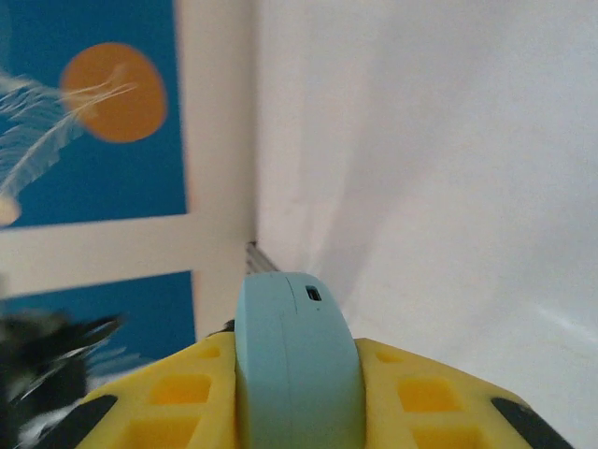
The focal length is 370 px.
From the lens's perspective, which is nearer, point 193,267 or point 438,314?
point 438,314

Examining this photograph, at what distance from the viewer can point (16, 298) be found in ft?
2.151

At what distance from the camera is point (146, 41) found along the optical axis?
62.3cm

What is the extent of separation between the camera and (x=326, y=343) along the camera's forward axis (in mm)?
77

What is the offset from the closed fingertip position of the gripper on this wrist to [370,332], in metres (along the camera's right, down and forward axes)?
(0.082, 0.089, 0.322)

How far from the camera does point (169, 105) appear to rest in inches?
26.27

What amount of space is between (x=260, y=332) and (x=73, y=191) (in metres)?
0.690

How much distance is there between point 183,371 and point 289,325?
0.023 m

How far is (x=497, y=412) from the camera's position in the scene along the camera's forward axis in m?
0.058

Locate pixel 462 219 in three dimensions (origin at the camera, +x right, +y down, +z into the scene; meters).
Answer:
(0.128, -0.004, 0.284)

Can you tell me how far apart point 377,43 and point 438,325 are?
0.269 m

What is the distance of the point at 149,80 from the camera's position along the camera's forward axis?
0.643 meters

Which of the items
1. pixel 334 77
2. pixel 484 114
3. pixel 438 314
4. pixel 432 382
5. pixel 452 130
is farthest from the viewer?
pixel 334 77

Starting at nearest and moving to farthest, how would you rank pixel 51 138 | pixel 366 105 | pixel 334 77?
pixel 366 105 → pixel 334 77 → pixel 51 138

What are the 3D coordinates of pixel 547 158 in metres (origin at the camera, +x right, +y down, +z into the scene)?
(0.152, -0.040, 0.221)

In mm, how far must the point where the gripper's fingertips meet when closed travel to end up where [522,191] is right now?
212

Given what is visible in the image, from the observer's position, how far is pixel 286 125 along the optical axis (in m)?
0.570

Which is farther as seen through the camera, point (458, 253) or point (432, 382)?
point (458, 253)

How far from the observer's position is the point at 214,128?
0.713m

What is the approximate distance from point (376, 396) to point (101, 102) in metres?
0.699

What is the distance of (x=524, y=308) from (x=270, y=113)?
0.497 meters

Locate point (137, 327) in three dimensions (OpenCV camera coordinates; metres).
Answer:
(-0.335, 0.217, 0.767)

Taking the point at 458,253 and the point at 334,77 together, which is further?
the point at 334,77

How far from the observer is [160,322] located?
2.575ft

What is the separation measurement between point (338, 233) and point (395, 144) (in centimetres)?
14.7

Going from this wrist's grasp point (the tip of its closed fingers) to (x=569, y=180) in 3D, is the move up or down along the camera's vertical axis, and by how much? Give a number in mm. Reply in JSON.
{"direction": "up", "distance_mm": 59}

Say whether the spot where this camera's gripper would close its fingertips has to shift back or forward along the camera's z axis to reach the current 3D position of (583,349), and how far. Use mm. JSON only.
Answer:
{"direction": "forward", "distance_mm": 120}
